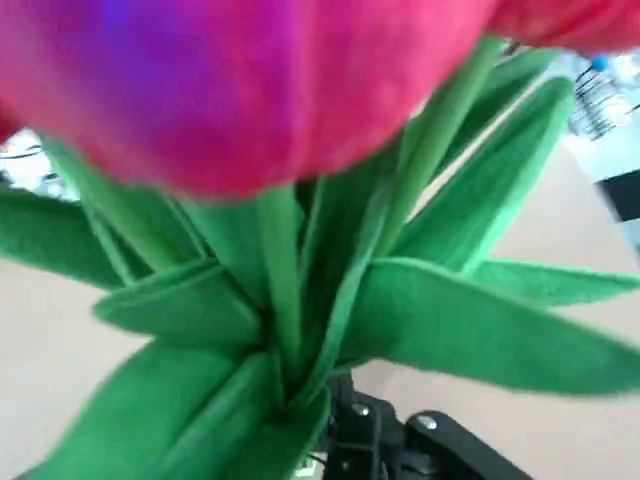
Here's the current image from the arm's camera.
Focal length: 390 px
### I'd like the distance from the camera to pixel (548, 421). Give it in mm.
679 millimeters

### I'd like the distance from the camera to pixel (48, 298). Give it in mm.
622 millimeters

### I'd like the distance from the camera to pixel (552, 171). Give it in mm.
789 millimeters

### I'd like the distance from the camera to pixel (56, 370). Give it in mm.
599 millimeters

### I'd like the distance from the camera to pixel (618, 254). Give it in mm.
762 millimeters

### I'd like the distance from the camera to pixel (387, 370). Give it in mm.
663 millimeters

